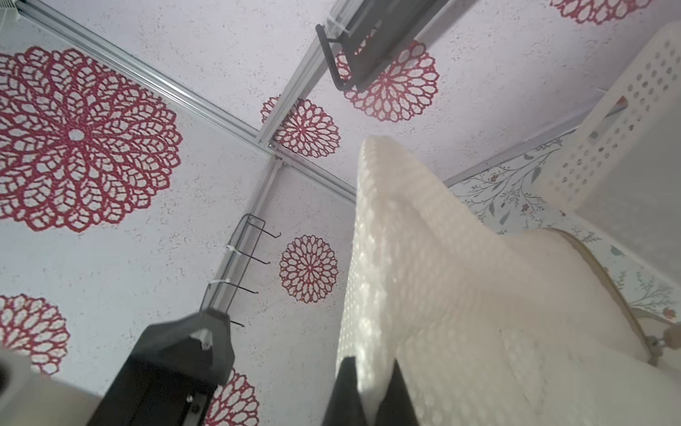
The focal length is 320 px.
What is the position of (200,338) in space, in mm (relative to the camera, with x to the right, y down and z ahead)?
(-92, 78, 224)

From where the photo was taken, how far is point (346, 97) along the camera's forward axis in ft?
2.237

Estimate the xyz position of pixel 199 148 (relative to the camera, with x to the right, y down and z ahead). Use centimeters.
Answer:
(-34.6, -15.1, 81.2)

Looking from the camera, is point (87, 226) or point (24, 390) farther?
point (87, 226)

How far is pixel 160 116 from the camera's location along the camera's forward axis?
78.6cm

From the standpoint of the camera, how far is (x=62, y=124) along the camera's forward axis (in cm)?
69.3

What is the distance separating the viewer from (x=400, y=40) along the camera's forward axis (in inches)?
16.23

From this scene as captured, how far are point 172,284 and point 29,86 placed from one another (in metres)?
0.466

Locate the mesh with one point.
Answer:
[457,313]

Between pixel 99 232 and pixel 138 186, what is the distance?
0.366ft

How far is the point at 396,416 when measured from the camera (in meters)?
0.072

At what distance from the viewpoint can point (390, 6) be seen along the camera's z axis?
0.414m

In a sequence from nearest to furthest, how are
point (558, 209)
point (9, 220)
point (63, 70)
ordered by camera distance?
point (558, 209), point (9, 220), point (63, 70)

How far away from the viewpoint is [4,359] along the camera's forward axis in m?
0.193

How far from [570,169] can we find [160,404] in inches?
20.49

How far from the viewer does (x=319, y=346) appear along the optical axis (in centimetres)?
84.2

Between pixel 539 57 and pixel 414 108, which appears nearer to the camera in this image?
pixel 539 57

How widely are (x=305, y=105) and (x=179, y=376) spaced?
604 millimetres
